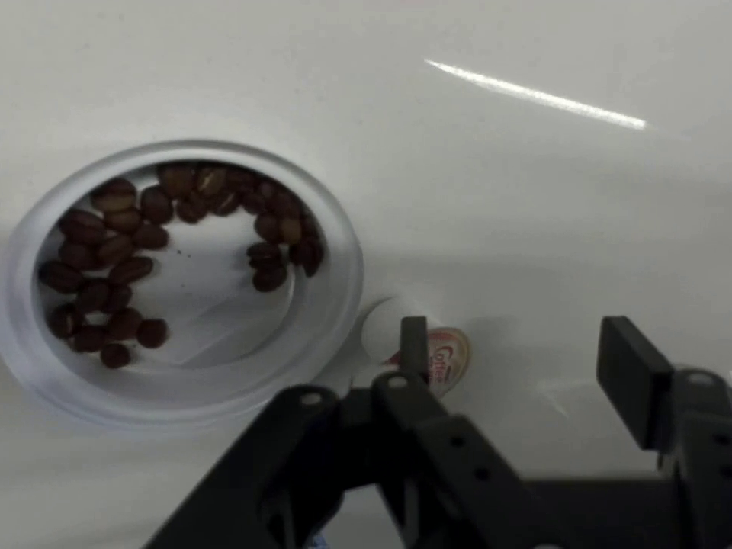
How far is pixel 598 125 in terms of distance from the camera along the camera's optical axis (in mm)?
200

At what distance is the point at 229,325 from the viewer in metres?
0.18

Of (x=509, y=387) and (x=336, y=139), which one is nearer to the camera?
(x=336, y=139)

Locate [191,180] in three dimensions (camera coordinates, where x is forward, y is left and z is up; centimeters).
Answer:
(15.0, 4.5, 2.4)

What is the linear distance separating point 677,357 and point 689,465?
10.35 inches

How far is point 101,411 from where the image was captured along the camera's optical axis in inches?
6.53

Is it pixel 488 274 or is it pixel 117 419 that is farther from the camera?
pixel 488 274

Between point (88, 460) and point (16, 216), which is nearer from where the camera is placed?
point (16, 216)

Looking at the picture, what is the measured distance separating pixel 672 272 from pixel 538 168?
0.392 ft

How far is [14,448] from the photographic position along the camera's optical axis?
17.5 cm

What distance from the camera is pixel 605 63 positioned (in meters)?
0.19

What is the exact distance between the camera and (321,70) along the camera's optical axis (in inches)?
6.01

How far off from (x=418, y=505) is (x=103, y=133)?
11.2 cm

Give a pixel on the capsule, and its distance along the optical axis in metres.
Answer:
(451, 357), 0.192 metres

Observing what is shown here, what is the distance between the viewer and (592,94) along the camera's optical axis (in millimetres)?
192

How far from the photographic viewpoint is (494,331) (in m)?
0.24

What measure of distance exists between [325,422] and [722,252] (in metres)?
0.26

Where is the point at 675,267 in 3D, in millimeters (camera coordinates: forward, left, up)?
(266, -154, 4)
